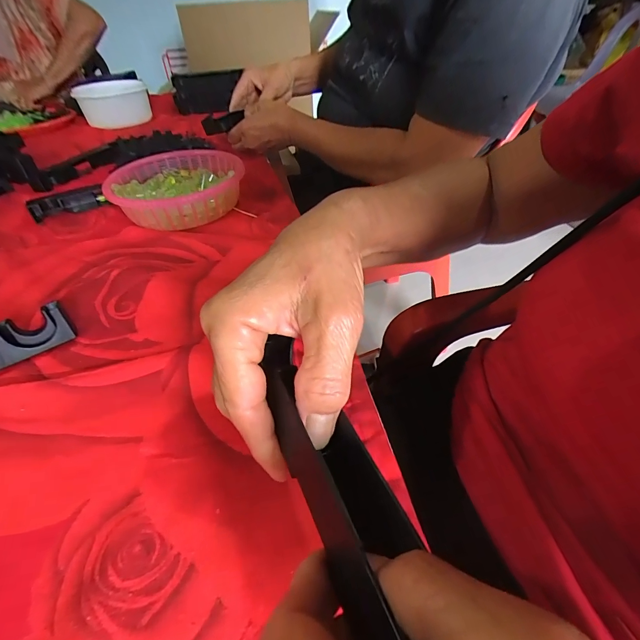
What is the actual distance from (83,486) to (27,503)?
30 millimetres

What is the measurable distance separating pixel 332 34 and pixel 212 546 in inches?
81.20

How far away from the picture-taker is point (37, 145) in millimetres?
688

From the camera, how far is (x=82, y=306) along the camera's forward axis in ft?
1.06

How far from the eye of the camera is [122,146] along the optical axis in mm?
597

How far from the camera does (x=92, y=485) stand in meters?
0.20

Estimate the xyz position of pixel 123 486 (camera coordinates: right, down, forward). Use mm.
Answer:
(-115, 97, 202)

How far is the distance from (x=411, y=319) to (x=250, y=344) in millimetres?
206

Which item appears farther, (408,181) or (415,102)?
(415,102)

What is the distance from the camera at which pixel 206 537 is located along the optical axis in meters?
0.18

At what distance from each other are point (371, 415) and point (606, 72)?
268 millimetres

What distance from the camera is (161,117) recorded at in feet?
2.56

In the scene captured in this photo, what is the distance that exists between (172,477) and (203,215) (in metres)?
0.31

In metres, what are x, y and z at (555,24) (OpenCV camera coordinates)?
(0.253, -0.317, 0.372)

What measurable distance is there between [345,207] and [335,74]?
1.812ft

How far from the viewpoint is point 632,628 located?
0.413 ft

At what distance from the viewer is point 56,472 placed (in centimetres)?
21.1

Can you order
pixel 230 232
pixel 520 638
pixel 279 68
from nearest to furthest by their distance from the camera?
pixel 520 638
pixel 230 232
pixel 279 68

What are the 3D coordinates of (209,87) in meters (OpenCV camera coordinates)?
(-0.266, -0.563, 0.838)

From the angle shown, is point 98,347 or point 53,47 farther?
point 53,47

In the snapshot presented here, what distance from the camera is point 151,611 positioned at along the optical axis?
6.33 inches

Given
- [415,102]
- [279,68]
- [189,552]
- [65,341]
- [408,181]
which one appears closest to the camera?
[189,552]

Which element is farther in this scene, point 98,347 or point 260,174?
point 260,174
